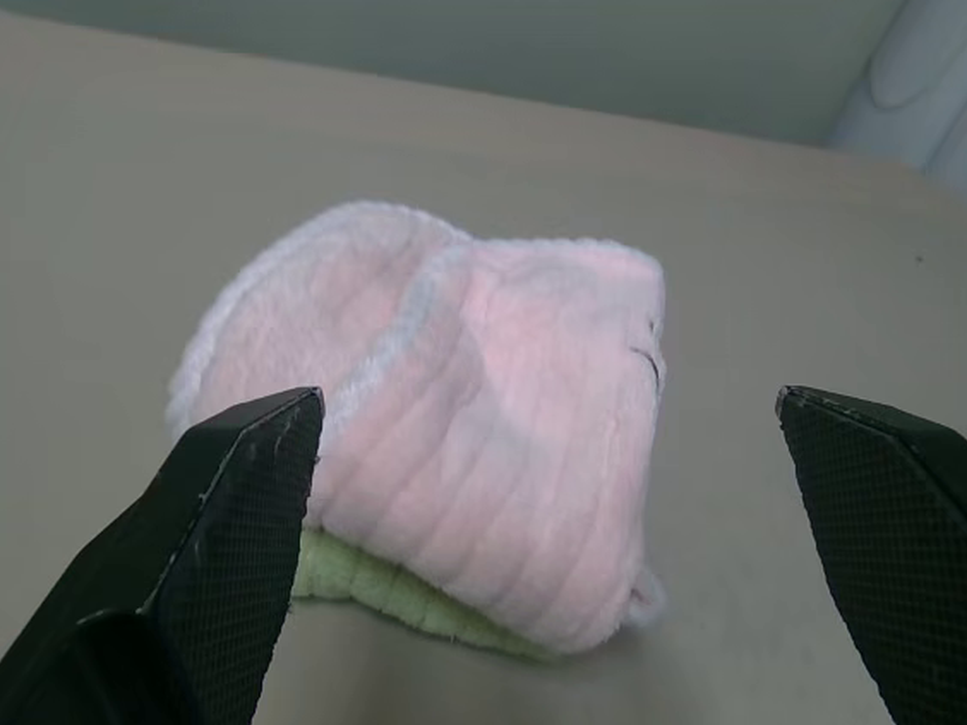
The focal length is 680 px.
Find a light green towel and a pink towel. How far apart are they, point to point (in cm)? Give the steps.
Light green towel: pixel (336, 569), depth: about 20.5 cm
Pink towel: pixel (489, 372), depth: about 19.6 cm
Offset in the image plane: about 7.6 cm
Depth offset = 20.5 - 19.6 = 0.9 cm
Total distance = sqrt(offset in the image plane^2 + depth offset^2) = sqrt(7.6^2 + 0.9^2) = 7.7 cm
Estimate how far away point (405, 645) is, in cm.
20.4
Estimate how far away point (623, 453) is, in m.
0.188
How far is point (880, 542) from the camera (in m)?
0.079
